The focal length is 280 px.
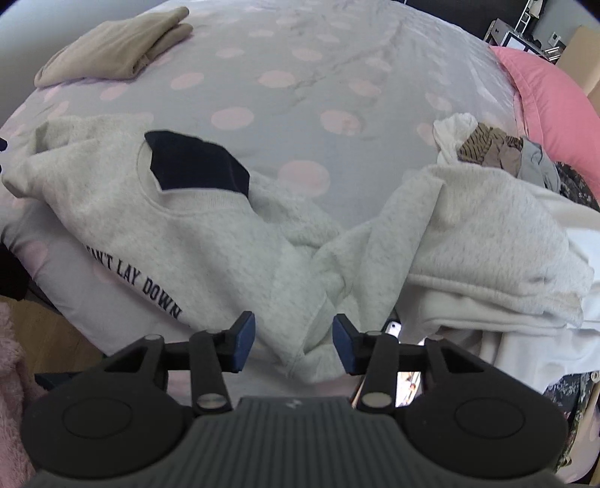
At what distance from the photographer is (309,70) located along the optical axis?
0.513 metres

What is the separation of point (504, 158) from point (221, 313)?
0.524 metres

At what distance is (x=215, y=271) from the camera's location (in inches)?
9.22

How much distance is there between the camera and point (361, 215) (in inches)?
14.45

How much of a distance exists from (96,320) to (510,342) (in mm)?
457

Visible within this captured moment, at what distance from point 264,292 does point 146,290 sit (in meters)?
0.121

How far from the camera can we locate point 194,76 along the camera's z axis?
0.480 meters

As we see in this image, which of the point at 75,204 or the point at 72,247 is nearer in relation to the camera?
the point at 75,204

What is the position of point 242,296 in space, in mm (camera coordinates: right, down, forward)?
(-45, 36, 228)

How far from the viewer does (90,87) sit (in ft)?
1.540

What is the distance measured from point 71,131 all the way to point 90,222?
0.723 feet

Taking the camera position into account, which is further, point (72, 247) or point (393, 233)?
point (72, 247)

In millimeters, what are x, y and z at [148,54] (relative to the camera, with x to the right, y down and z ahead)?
(-358, -478, 481)

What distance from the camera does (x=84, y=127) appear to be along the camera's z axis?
12.33 inches

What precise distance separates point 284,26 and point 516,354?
2.958 feet

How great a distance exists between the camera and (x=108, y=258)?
24.6cm

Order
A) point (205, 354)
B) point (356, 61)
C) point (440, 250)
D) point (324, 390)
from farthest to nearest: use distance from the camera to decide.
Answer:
1. point (356, 61)
2. point (324, 390)
3. point (440, 250)
4. point (205, 354)

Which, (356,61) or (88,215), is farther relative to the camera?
(356,61)

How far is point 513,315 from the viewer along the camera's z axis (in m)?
0.187

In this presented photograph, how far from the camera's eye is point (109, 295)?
29.6 cm

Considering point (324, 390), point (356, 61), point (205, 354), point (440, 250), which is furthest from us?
point (356, 61)

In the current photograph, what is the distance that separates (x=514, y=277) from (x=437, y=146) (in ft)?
1.134

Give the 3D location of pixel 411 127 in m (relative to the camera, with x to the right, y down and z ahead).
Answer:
(0.215, -0.235, 0.461)
